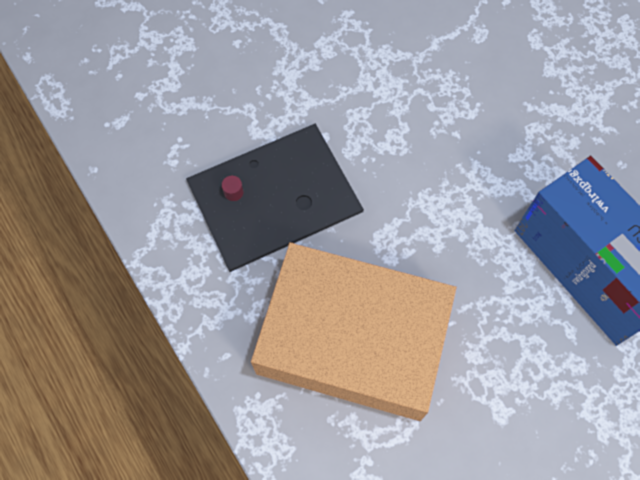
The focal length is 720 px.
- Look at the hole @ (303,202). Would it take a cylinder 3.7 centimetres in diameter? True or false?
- False
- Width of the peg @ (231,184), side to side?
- Roughly 2.4 centimetres
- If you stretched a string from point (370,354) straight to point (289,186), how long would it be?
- Roughly 25.4 centimetres
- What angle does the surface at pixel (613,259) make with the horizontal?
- Roughly 0°
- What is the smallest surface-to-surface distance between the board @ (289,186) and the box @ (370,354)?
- Roughly 2.2 centimetres
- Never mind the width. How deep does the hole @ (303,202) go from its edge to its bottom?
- Roughly 0.5 centimetres
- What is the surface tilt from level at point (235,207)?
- Roughly 0°
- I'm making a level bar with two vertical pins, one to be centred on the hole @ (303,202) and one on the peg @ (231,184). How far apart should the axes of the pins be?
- Roughly 9.0 centimetres
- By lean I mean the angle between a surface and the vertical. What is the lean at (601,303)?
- Roughly 0°
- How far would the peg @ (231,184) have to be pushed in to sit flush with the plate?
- Roughly 2.3 centimetres
